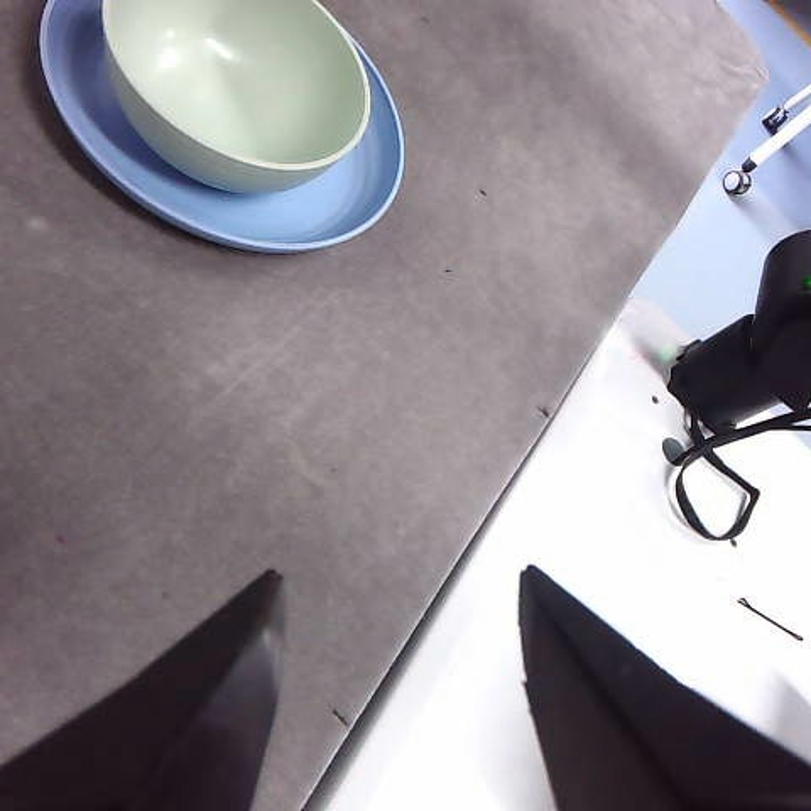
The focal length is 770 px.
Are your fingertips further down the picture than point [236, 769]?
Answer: no
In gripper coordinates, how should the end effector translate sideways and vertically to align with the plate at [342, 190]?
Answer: left: 4 centimeters, up: 3 centimeters
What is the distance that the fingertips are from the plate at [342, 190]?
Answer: 37 centimeters
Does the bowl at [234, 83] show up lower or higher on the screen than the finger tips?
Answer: higher
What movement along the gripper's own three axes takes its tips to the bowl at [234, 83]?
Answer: left: 10 centimeters, up: 9 centimeters, forward: 39 centimeters
